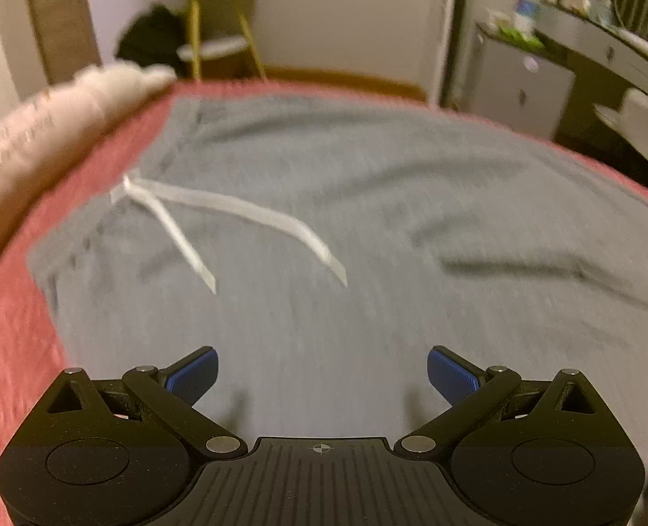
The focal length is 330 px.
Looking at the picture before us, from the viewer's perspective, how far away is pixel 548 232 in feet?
0.955

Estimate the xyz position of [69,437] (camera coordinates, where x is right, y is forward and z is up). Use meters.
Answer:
(-0.056, 0.050, -0.038)

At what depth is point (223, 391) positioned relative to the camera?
210 millimetres

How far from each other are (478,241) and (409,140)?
0.176 meters

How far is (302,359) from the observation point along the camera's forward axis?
0.227 meters

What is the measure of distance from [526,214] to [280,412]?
31.3 centimetres

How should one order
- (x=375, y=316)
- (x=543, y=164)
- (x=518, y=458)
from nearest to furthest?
(x=518, y=458)
(x=375, y=316)
(x=543, y=164)

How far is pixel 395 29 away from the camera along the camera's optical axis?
144.1cm

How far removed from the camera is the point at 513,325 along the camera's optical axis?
0.240 m

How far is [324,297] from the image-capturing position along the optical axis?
0.258m

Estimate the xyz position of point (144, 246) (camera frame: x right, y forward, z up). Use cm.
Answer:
(-16.6, 27.7, 1.6)

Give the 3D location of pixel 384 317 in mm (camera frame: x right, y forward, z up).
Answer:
(45, 245, -41)

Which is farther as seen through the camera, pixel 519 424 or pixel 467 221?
pixel 467 221

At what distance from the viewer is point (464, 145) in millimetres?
392

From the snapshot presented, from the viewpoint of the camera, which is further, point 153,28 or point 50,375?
point 153,28

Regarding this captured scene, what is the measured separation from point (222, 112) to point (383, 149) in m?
0.234

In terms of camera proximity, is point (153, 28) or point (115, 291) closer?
point (115, 291)

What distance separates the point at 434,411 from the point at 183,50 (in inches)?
78.38

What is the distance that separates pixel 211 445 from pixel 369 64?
6.550 ft

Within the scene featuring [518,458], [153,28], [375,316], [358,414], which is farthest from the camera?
[153,28]

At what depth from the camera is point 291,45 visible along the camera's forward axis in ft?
5.424

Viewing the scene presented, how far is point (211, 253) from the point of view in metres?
0.285

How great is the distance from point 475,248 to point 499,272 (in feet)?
0.103
